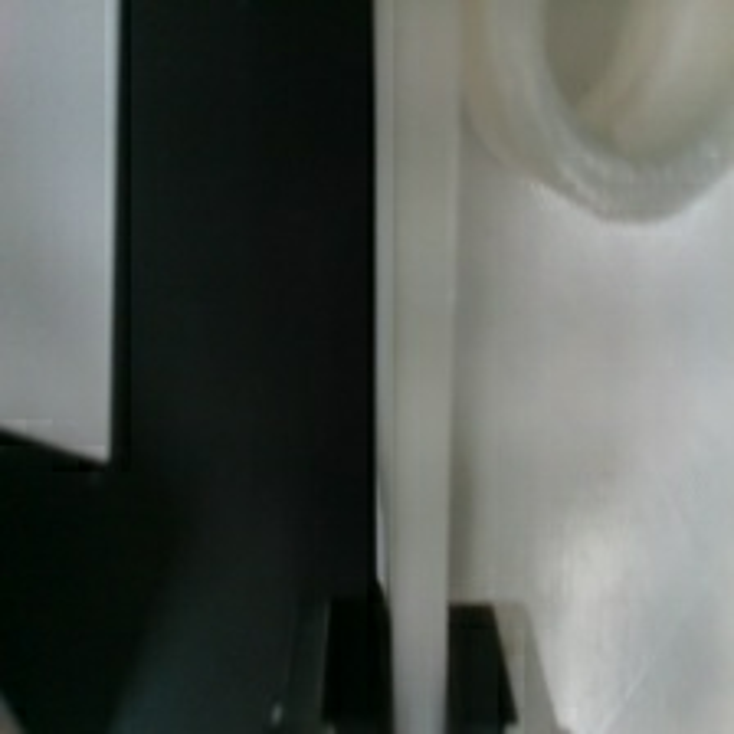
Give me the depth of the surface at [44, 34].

It's roughly 8.3cm from the lens.

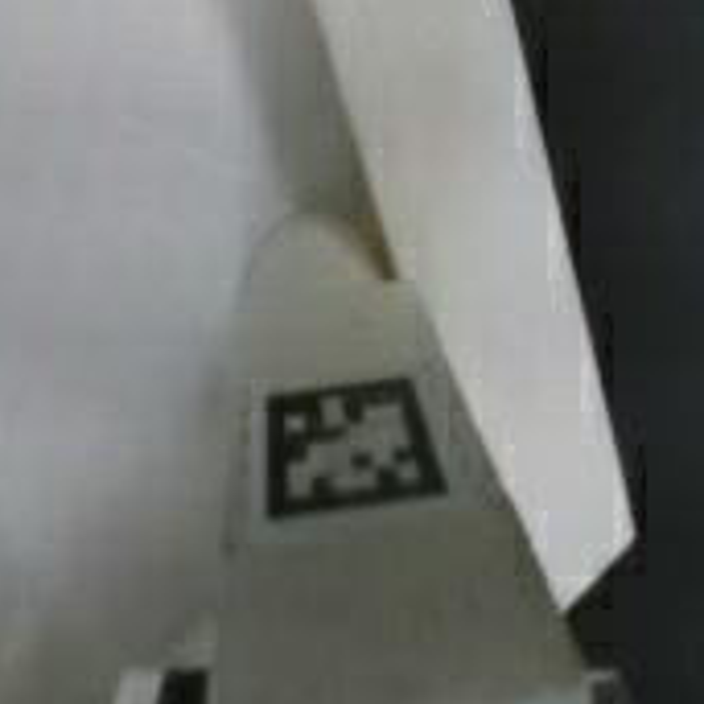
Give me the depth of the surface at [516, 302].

It's roughly 11.9cm from the lens.

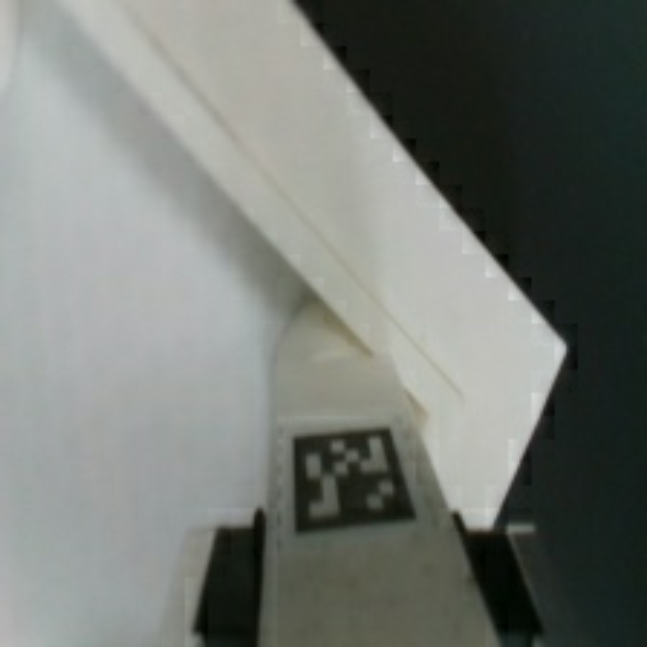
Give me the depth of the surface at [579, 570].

It's roughly 16.9cm from the lens.

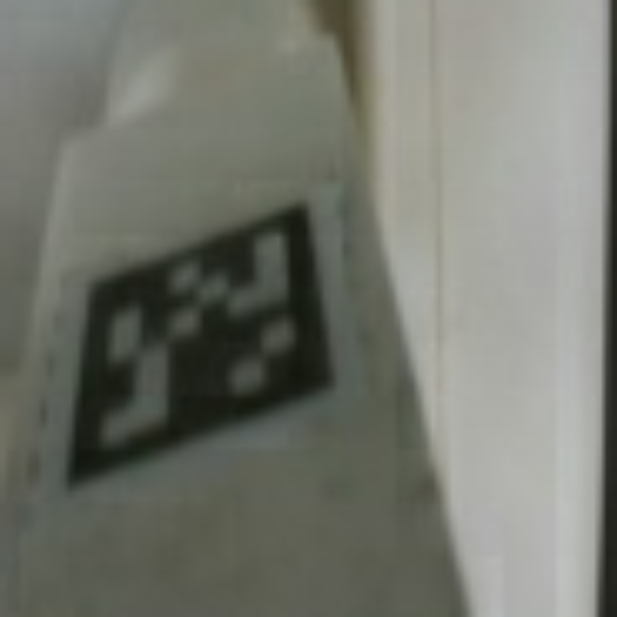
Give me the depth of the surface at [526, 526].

It's roughly 14.6cm from the lens.

